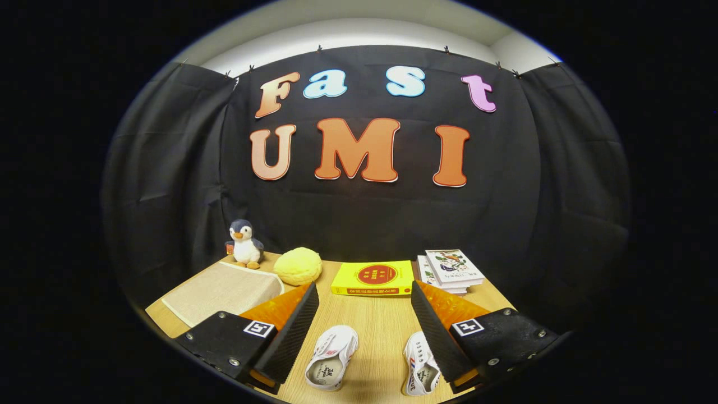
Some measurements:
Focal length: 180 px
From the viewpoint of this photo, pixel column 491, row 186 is 68.6 cm away.
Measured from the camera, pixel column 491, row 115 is 61.0 cm away.
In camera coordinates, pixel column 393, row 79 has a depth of 63.6 cm.
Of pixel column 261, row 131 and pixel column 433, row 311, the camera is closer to pixel column 433, row 311.
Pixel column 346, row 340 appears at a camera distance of 29.2 cm.
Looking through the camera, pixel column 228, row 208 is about 90.6 cm away.
